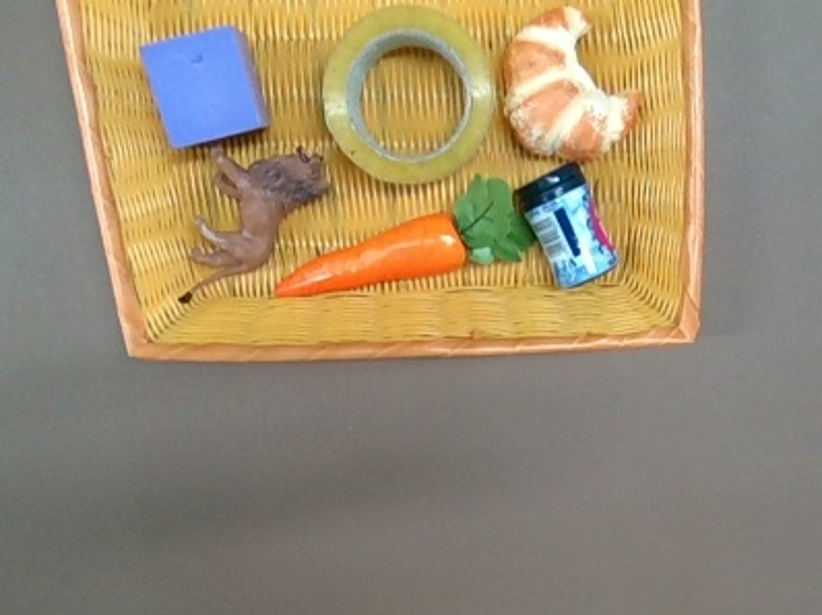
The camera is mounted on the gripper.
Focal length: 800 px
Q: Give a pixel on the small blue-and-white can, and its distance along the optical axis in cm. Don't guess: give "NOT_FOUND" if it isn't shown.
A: (568,223), 54.1 centimeters
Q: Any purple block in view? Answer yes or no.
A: yes
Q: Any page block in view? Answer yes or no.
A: no
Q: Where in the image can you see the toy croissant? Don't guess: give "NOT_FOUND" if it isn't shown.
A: (568,89)
